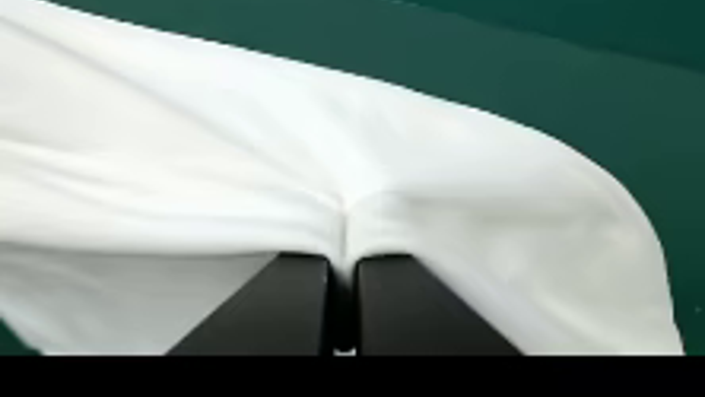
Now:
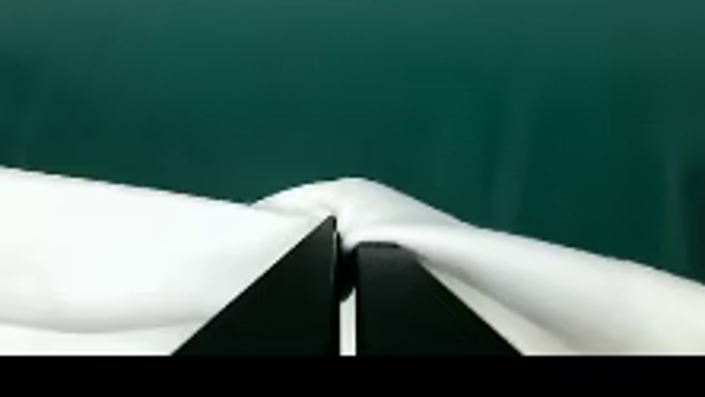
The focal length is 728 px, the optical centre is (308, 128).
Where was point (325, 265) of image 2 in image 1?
on the gripper
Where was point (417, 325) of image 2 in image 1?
on the gripper
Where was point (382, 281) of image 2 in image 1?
on the gripper
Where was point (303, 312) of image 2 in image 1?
on the gripper
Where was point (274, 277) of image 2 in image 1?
on the gripper
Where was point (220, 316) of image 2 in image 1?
on the gripper
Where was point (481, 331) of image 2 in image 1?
on the gripper
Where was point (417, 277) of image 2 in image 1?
on the gripper
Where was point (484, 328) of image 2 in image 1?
on the gripper
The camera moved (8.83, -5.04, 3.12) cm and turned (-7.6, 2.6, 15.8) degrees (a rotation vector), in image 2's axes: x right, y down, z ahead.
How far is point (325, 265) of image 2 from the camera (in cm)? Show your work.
Same point in image 1: it moves with the camera, so can't triangulate
Depth ≈ 13.7 cm
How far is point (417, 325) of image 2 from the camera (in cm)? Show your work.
Same point in image 1: it moves with the camera, so can't triangulate
Depth ≈ 11.1 cm
